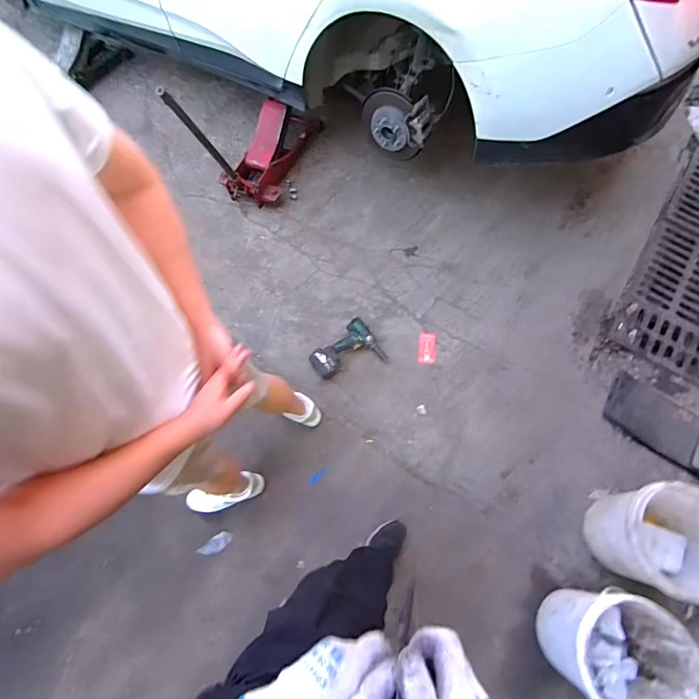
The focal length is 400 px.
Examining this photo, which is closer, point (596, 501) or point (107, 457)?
point (107, 457)

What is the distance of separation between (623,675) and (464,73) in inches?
81.97

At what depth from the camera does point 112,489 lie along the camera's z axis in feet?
1.826

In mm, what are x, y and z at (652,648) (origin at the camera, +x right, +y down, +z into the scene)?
(954, 942, 1247)

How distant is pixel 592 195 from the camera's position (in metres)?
2.304

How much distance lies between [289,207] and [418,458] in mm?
1524

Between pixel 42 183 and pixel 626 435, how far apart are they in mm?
2054

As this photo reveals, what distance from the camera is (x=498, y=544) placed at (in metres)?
1.519

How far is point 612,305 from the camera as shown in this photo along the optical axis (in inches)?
78.78

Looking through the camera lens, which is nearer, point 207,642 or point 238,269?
point 207,642

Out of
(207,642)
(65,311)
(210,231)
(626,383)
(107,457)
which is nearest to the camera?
(65,311)

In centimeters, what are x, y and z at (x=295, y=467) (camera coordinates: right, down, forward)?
(-22.1, 48.4, 162.5)

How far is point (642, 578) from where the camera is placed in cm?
120.9

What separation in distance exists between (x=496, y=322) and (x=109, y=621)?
2.085 metres

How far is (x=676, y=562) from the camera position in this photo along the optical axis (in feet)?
4.589

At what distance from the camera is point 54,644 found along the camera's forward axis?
5.098 feet

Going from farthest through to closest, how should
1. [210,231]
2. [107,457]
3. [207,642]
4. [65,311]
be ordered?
[210,231]
[207,642]
[107,457]
[65,311]

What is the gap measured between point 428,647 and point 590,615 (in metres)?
1.065

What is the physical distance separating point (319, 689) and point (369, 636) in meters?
0.070

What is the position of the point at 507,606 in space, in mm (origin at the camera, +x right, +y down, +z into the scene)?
(578, 942, 1449)

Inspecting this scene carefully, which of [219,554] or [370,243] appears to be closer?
[219,554]

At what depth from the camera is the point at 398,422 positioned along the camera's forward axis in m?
1.692

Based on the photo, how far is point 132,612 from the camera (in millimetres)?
1560
